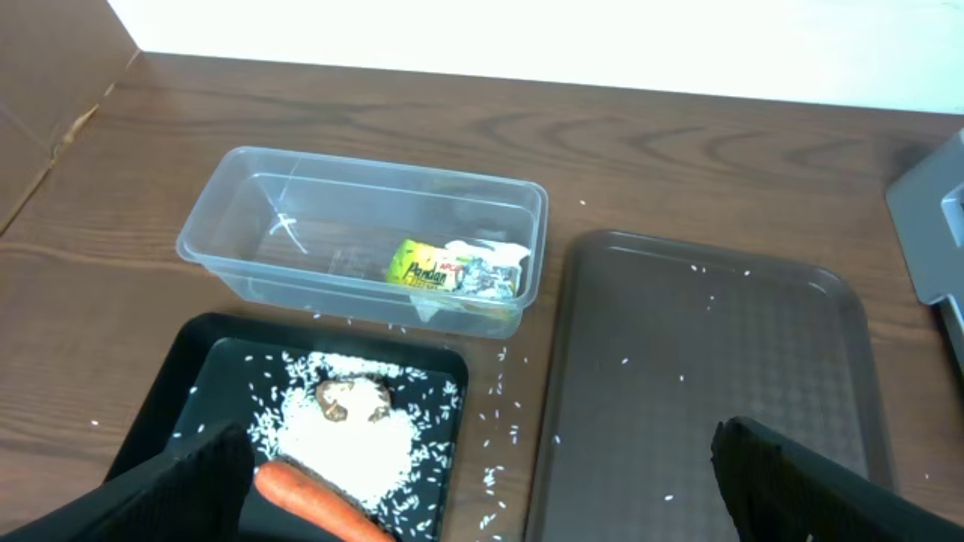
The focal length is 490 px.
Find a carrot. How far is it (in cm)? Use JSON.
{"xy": [292, 491], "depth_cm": 39.3}
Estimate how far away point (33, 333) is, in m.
0.485
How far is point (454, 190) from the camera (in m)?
0.480
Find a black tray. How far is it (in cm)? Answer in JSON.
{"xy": [758, 333], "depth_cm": 48.7}
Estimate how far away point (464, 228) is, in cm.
52.7
